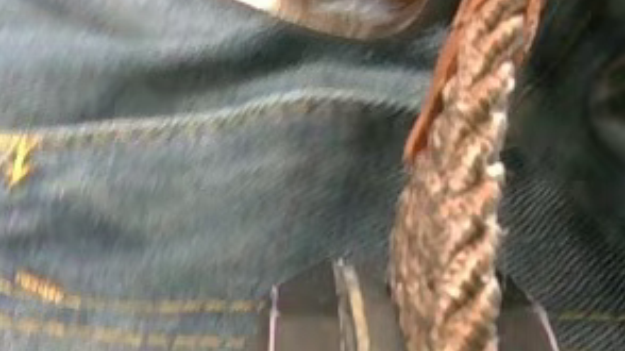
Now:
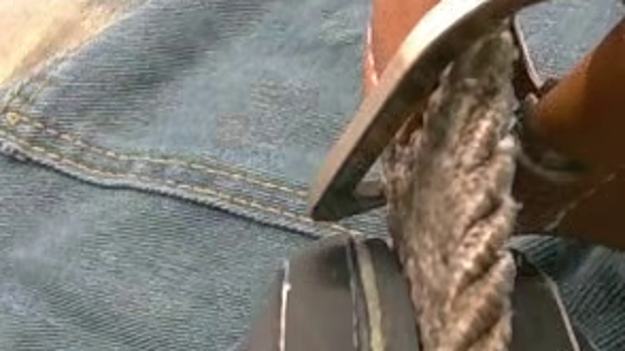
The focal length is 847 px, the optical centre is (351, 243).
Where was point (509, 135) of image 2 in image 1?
on the gripper
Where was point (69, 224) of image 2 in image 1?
out of view
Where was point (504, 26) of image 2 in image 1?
on the gripper
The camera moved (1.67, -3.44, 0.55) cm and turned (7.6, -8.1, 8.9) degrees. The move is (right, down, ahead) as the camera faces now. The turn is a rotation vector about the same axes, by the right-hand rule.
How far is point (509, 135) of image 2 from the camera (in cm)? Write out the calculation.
Match in image 1: it moves with the camera, so can't triangulate
Depth by eye ≈ 6.9 cm
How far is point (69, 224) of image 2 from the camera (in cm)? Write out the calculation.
Match in image 1: out of view, so can't triangulate
Depth by eye ≈ 20.7 cm
